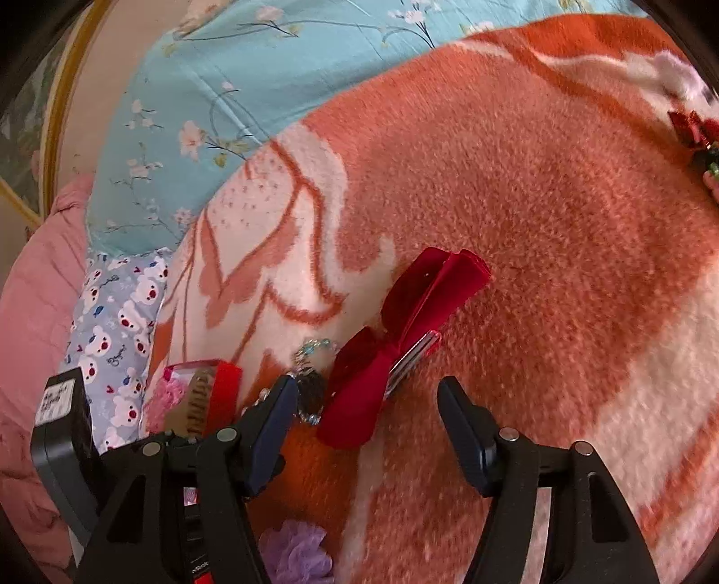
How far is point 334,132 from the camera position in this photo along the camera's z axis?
10.33 inches

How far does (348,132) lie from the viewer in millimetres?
259

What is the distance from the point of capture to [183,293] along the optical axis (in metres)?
0.435

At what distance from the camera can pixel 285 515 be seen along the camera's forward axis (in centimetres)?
15.9

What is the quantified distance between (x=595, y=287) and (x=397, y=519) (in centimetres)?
14.4

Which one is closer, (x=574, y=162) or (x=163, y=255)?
(x=574, y=162)

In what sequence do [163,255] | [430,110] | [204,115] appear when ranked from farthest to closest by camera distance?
[163,255] → [204,115] → [430,110]

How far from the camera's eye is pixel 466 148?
0.173 meters

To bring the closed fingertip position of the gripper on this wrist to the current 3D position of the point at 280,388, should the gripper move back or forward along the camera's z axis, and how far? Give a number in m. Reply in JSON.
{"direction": "back", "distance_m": 0.027}

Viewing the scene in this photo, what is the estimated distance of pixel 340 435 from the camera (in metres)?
0.135

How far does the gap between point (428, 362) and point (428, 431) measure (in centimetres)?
3.7

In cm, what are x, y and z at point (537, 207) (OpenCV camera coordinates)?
(9.5, -5.5, 12.3)

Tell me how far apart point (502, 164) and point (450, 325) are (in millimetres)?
112

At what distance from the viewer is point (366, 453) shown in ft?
0.476

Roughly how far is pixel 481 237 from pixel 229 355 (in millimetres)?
270

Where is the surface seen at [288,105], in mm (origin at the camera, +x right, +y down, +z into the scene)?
(-103, -274, 290)

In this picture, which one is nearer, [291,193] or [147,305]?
[291,193]

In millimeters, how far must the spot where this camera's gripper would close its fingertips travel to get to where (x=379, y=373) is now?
9

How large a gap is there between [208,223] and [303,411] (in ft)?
1.225

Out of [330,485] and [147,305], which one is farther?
[147,305]

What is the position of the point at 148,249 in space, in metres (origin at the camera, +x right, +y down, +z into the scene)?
(-0.540, -0.145, 0.522)

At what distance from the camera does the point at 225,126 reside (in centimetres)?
30.3

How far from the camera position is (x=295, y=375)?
0.219 meters

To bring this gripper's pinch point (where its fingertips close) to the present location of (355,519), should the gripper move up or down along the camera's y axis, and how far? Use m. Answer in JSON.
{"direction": "down", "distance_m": 0.084}

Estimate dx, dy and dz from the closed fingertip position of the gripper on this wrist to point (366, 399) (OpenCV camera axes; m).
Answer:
(-0.001, 0.009, 0.003)

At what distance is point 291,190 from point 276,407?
0.287 meters

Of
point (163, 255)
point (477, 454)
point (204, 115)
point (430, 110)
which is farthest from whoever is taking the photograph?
point (163, 255)
